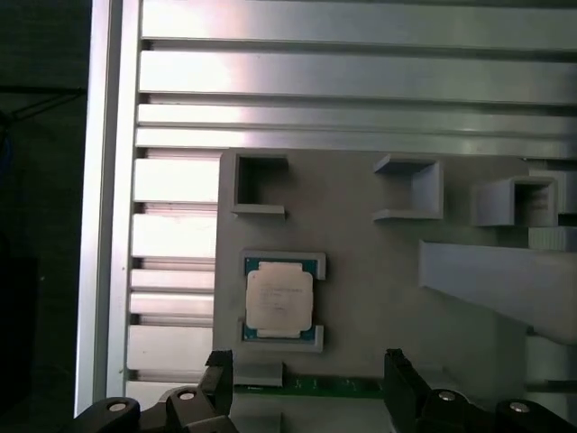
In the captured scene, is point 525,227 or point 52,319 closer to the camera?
point 525,227

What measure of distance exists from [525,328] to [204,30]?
31.4cm

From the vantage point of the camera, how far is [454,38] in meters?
0.259

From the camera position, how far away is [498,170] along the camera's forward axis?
0.251 m

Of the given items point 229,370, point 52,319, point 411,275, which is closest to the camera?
point 229,370

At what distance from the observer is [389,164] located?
0.221 meters

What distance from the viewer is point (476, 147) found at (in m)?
0.257

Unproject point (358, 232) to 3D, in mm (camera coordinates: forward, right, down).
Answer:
(249, 50, 8)

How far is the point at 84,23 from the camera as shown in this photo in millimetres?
1124

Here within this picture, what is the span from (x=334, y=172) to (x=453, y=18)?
0.146 metres

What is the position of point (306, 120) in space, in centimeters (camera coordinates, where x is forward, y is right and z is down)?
(25.9, 1.5, -7.2)

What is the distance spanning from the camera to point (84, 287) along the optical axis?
0.835 feet

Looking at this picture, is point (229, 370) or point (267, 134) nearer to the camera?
point (229, 370)

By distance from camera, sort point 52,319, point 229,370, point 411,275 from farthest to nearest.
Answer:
1. point 52,319
2. point 411,275
3. point 229,370

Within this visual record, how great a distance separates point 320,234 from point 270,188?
47mm

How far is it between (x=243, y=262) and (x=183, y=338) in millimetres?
75

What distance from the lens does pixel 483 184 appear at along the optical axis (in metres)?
0.239

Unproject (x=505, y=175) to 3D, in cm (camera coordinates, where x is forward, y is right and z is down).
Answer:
(25.1, 15.5, -3.2)

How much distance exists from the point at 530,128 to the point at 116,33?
12.25 inches

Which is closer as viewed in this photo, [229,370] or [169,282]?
[229,370]

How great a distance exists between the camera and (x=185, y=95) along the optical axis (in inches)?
10.27

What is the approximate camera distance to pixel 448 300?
247mm

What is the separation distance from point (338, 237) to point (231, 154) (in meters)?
0.093
